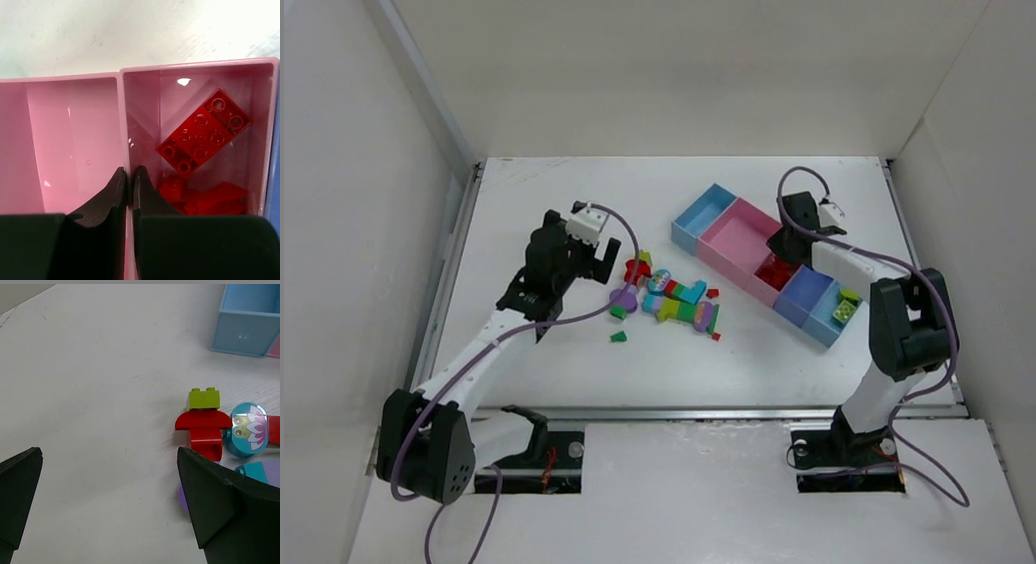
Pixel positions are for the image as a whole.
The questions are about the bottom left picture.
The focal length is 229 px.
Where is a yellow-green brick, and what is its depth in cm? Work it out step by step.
Position in the image: (204, 398)
Endpoints: (188, 399), (220, 398)
Apparent size = √((220 - 188)² + (399 - 398)²) = 32 px
Physical size ≈ 3.3 cm
Distance from the camera = focal length × physical size / apparent size = 229 × 3.3 / 32 = 23.6 cm
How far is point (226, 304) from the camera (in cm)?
34.9
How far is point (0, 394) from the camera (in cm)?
40.6
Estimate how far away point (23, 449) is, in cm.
36.3
